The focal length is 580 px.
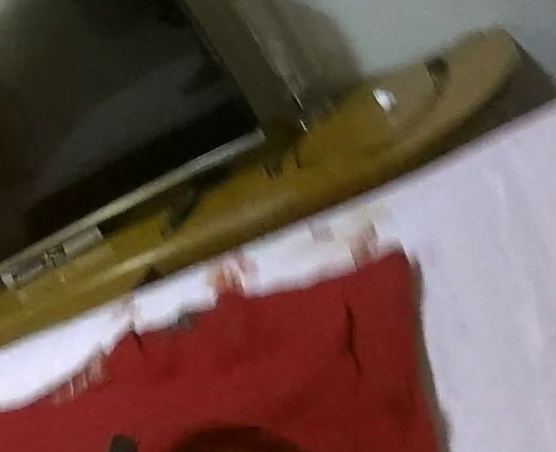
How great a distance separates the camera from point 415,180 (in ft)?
1.893

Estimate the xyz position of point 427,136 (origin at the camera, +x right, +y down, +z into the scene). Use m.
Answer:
(0.236, -0.142, 0.886)

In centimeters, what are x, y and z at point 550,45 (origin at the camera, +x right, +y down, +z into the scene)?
(62.2, -41.1, 116.5)

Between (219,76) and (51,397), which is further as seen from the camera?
(219,76)

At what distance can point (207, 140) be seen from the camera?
1.037 meters

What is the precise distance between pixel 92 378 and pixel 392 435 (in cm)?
33.2

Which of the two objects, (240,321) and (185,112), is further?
(185,112)

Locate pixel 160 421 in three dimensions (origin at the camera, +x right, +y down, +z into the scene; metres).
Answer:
(-0.089, 0.151, 0.429)

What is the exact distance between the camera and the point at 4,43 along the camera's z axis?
0.945 meters

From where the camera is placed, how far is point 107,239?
115.3 cm

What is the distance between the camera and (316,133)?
1.088m

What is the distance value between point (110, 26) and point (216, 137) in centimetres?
27.1

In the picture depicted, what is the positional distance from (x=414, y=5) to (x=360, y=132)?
0.372 metres

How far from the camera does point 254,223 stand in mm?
924

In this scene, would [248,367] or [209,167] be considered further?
[209,167]

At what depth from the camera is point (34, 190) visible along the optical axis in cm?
109.0

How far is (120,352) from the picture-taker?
54.6 centimetres

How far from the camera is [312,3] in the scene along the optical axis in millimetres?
1167

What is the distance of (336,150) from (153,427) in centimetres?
65.5

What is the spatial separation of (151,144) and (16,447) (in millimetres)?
666

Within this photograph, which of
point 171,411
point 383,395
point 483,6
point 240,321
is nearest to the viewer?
point 383,395

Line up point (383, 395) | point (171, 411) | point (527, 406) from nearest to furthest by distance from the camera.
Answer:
point (527, 406)
point (383, 395)
point (171, 411)

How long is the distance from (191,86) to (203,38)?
90mm
